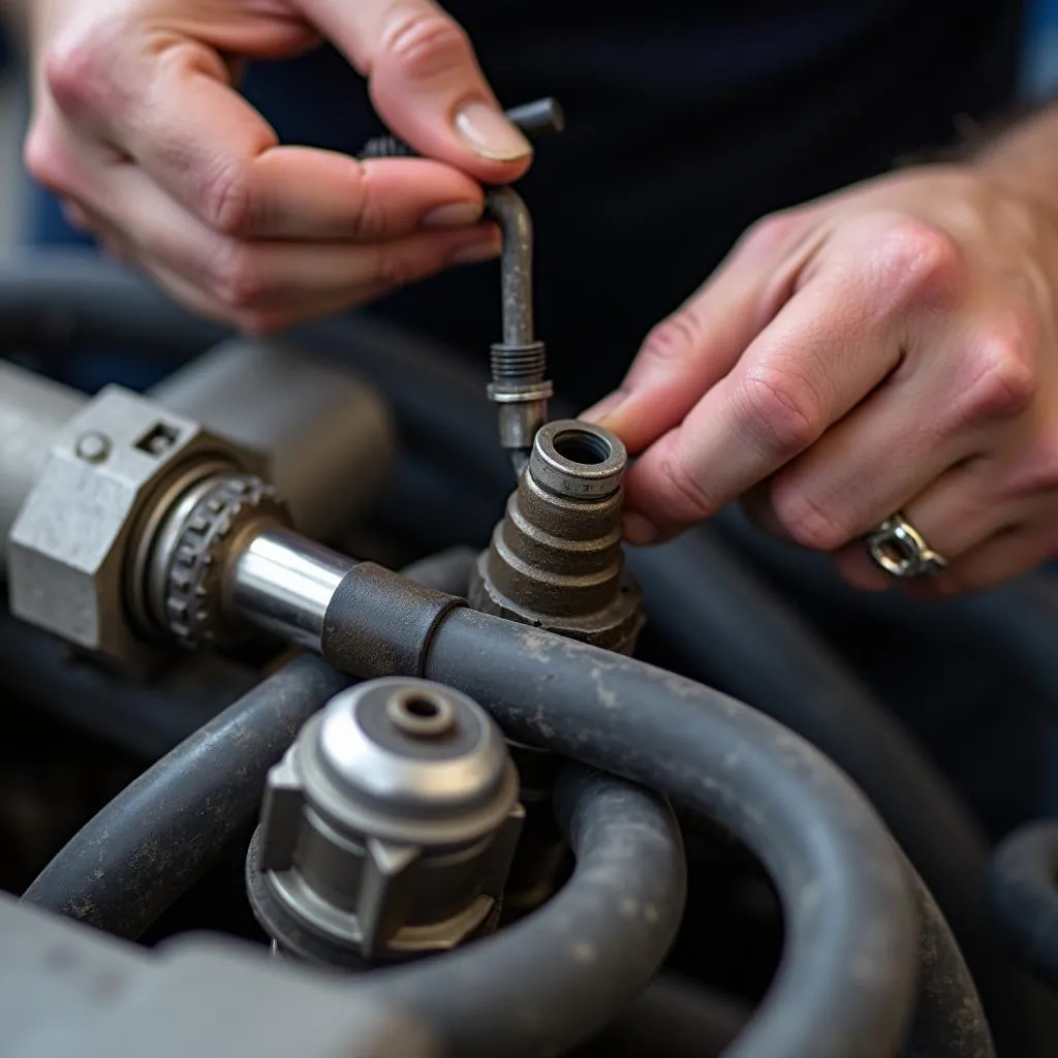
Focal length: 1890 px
The span of the metal hex fitting at (x=385, y=827) from edge to edge is 5 cm.
The estimated depth of the metal nut from the camera is 43 cm.
Taking its longest dimension, the knurled metal ring at (x=211, y=557) measures about 4 cm.
The longest visible dimension of the metal connector at (x=521, y=340) is 9 cm.
From where the picture was taken, the metal connector at (x=521, y=340) is about 45 cm away.
The segment joining the metal nut at (x=101, y=518) and the knurled metal ring at (x=211, y=557) has a length of 3 cm.
Of the knurled metal ring at (x=211, y=557) and the metal hex fitting at (x=385, y=827), the camera is closer to the metal hex fitting.
